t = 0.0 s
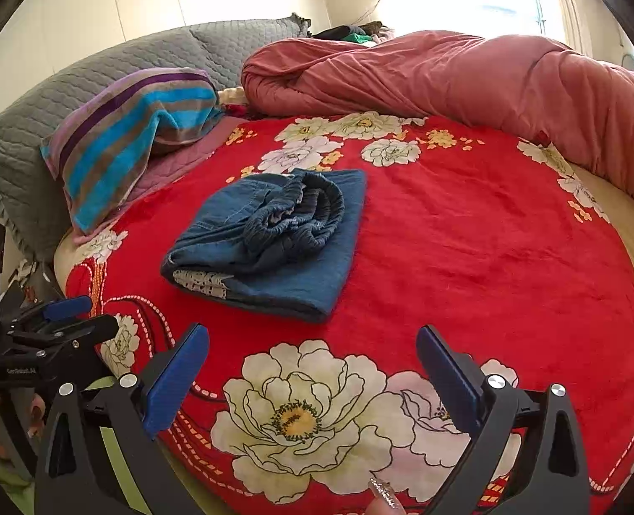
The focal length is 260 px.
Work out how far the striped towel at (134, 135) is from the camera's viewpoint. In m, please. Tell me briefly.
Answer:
I'd estimate 0.475m.
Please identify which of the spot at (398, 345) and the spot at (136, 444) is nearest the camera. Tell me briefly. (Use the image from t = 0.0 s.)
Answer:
The spot at (136, 444) sits closer.
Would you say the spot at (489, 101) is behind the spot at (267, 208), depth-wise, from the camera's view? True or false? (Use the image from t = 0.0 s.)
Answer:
True
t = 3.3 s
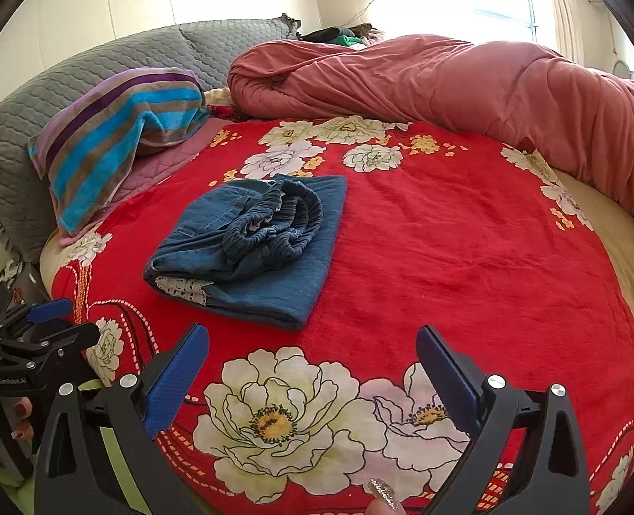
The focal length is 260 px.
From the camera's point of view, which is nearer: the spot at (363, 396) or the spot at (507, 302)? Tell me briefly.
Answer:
It's the spot at (363, 396).
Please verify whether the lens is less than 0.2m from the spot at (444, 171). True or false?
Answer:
False
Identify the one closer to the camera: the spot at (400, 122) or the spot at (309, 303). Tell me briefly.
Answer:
Looks like the spot at (309, 303).
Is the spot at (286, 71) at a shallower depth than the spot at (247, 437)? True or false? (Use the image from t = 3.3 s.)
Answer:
False
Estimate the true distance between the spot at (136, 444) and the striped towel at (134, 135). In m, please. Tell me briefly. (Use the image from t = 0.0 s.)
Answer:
About 0.697m, straight-line.
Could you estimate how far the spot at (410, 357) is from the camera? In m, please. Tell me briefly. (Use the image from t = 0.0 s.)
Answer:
About 0.159m.
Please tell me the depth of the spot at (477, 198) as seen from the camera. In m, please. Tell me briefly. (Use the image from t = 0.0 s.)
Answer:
About 0.283m.
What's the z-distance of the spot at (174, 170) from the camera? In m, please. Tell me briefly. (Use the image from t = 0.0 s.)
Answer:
Depth: 0.610m.
